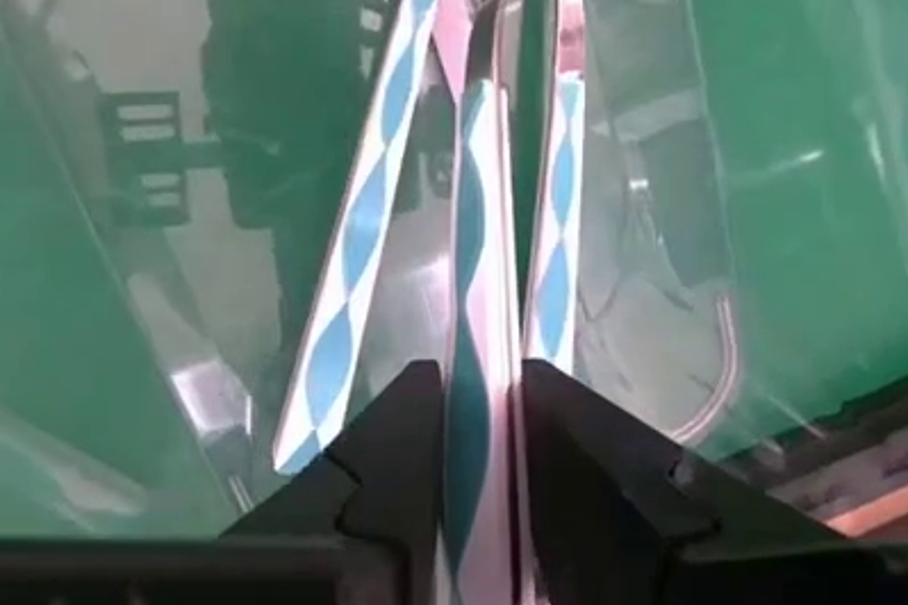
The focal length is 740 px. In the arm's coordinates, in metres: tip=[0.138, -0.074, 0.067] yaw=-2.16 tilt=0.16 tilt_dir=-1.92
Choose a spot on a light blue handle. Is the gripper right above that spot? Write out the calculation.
Light blue handle: at (312, 419)
Going straight down, the gripper lands at: (473, 385)
Error right in the image ≈ -0.022 m
Error up in the image ≈ -0.042 m
Image right, in the arm's axes = (cos(yaw), sin(yaw)) = (cos(-2.16), sin(-2.16)) = (-0.556, -0.831)
Image up, in the arm's axes = (-sin(yaw), cos(yaw)) = (0.831, -0.556)
Move = error right × image right + error up × image up = -0.022 × (-0.556, -0.831) + (-0.042) × (0.831, -0.556) = (-0.023, 0.042) m
Goal = tip + move = (0.138, -0.074) + (-0.023, 0.042) = (0.115, -0.032) m
Distance to move = √((-0.023)² + 0.042²) = 0.048 m
Lined up (within 0.02 m)? 0.048 ≥ 0.02, so no
